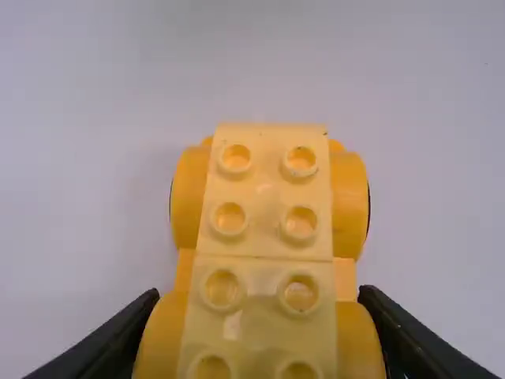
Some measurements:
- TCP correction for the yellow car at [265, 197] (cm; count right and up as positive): 0, 4
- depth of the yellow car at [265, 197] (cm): 8
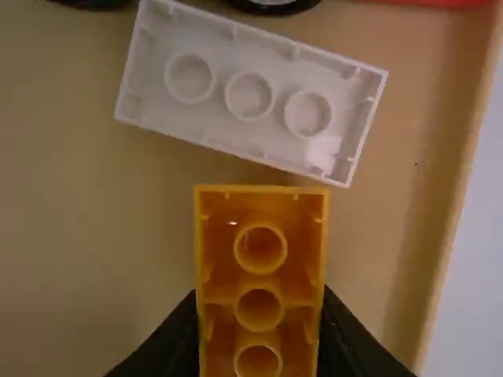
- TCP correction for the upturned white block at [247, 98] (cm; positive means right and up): 0, 6
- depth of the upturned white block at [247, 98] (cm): 8
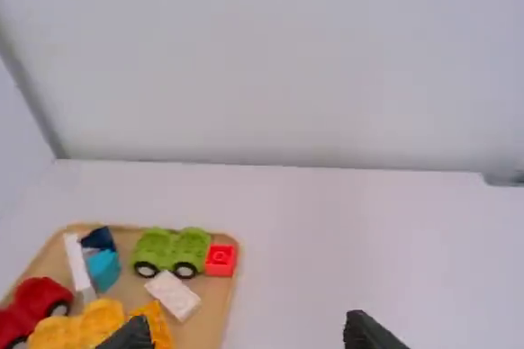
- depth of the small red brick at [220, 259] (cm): 42
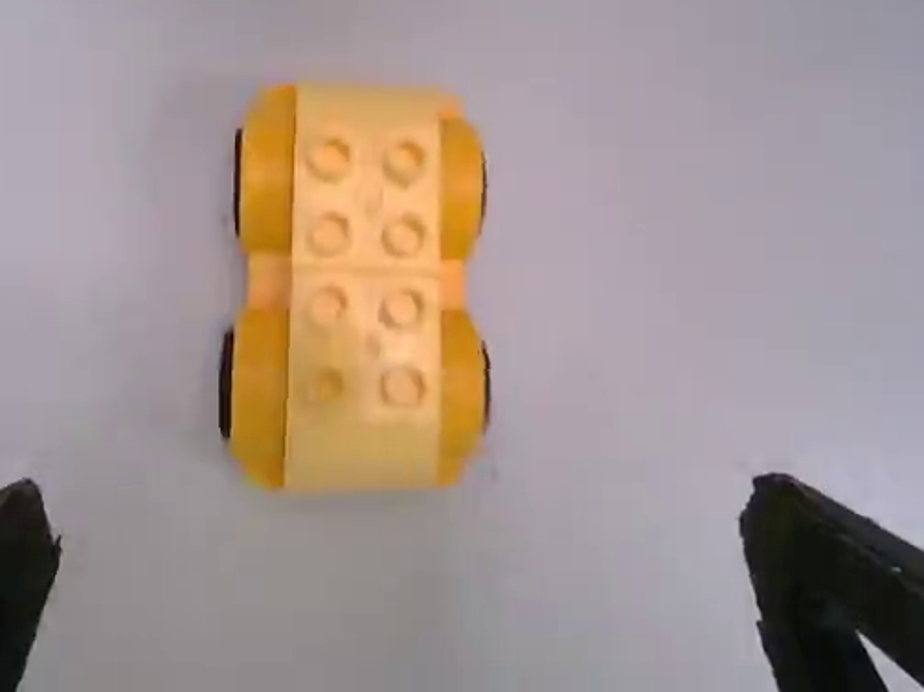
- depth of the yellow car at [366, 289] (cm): 15
